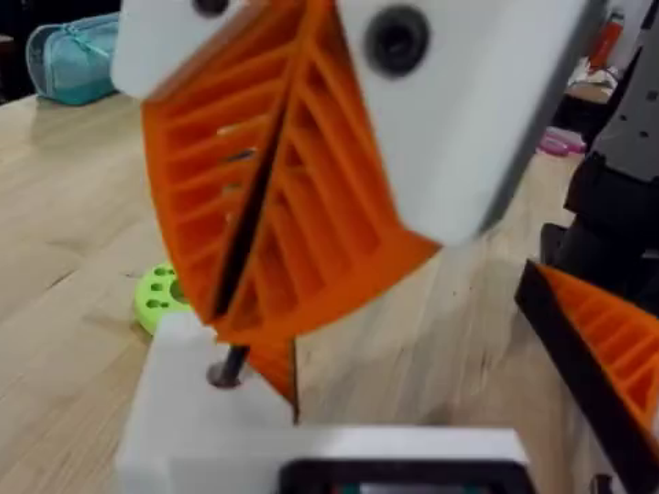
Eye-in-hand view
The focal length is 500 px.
farther from camera: the thin dark screw @ [228, 369] or the lime-green disc @ [158, 298]? Answer in a sentence. The lime-green disc is the more distant one.
I need to know which of the white block @ [210, 410] and point [63, 179] is farther from the camera. Answer in a sentence. Point [63, 179] lies farther out.
I want the one farther from the camera, point [212, 286] or point [297, 85]. Answer in a sentence. Point [212, 286] is further.
